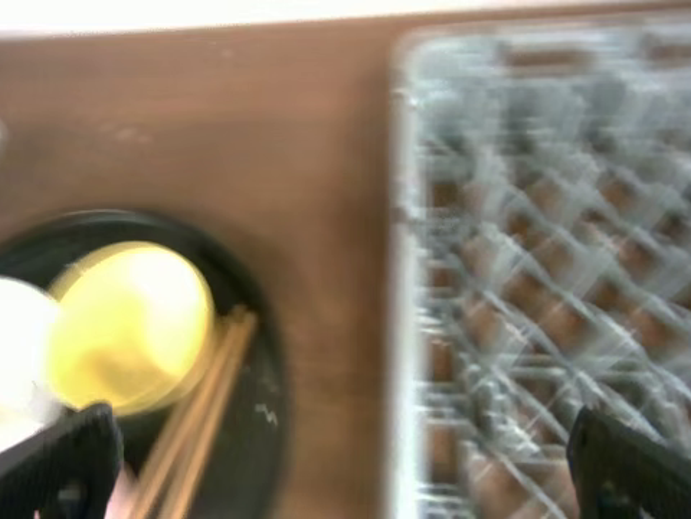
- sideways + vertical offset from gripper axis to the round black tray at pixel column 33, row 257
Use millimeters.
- left 278 millimeters / down 102 millimeters
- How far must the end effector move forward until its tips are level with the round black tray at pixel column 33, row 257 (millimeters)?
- 308 millimeters
